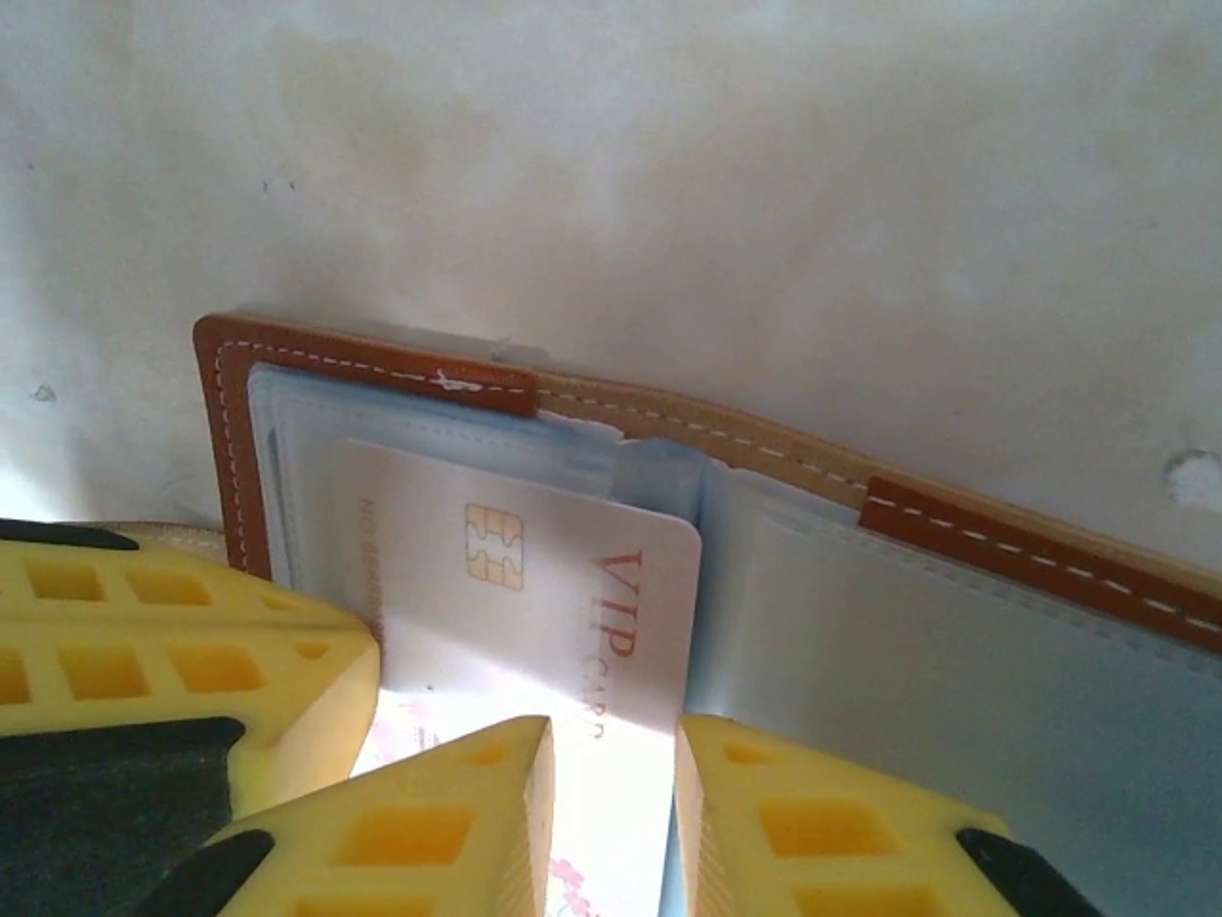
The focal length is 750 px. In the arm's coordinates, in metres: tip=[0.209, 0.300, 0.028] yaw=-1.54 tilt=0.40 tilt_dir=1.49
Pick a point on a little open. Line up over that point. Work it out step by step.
Little open: at (615, 767)
Spot straight below the gripper: (634, 717)
Error right in the image ≈ -0.003 m
Error up in the image ≈ -0.010 m
Image right, in the arm's axes = (cos(yaw), sin(yaw)) = (cos(-1.54), sin(-1.54)) = (0.031, -1.000)
Image up, in the arm's axes = (-sin(yaw), cos(yaw)) = (1.000, 0.031)
Move = error right × image right + error up × image up = -0.003 × (0.031, -1.000) + (-0.010) × (1.000, 0.031) = (-0.010, 0.003) m
New position = tip + move = (0.209, 0.300) + (-0.010, 0.003) = (0.199, 0.303) m
Length of the move = √((-0.010)² + 0.003²) = 0.010 m
Lined up before moving (within 0.02 m)? 0.010 < 0.02, so yes
